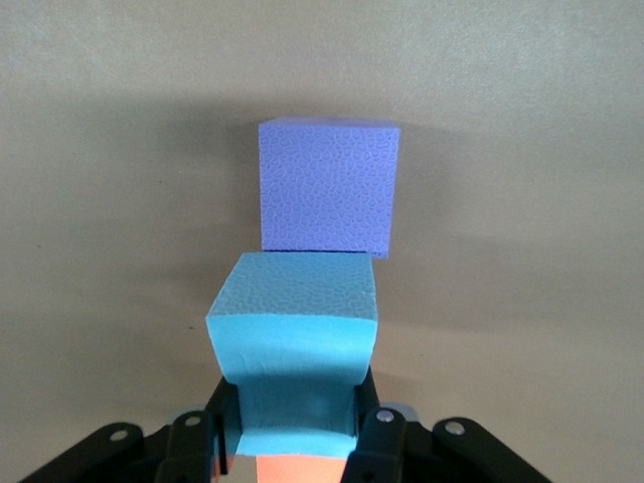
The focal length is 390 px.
The z-distance from the camera to the blue block at x=298, y=316 is 4.8 inches.
The distance from the purple block at x=327, y=186 to the blue block at x=298, y=316 is 2.6 inches.
In this image, the depth of pixel x=572, y=250 is roughly 9.4 inches.
The purple block at x=327, y=186 has a depth from the camera of 6.7 inches.
Out of pixel x=219, y=305 and pixel x=238, y=240, the one further from the camera is pixel x=238, y=240.
